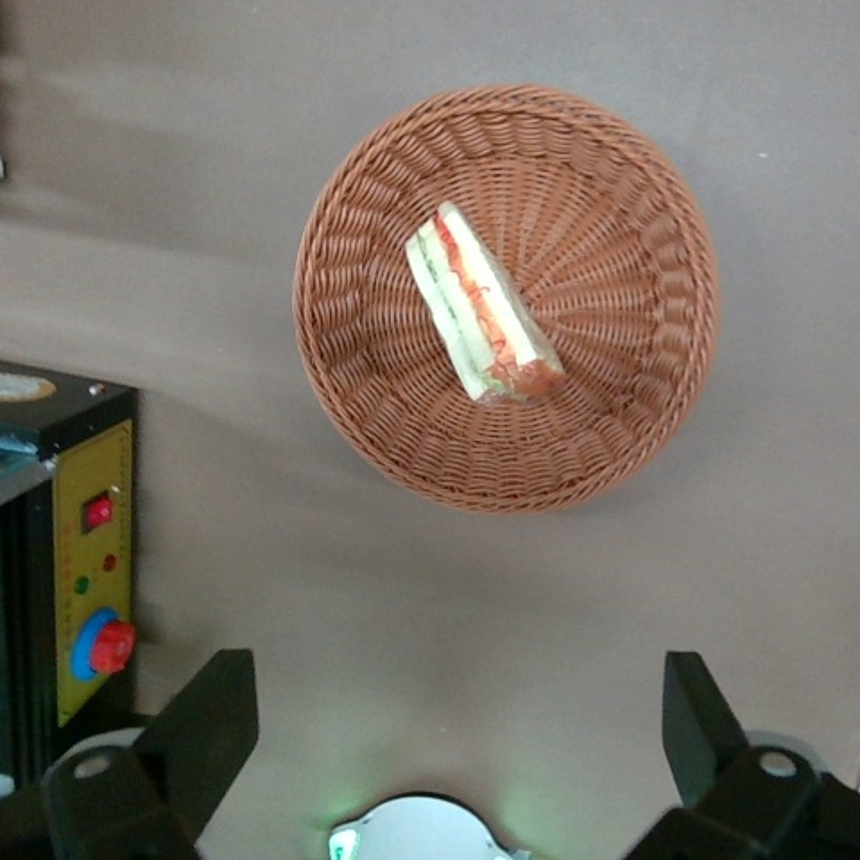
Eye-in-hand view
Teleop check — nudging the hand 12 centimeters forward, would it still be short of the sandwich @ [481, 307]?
yes
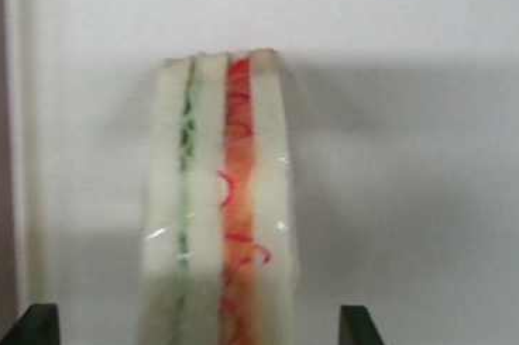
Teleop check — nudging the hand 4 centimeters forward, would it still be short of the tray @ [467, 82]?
yes
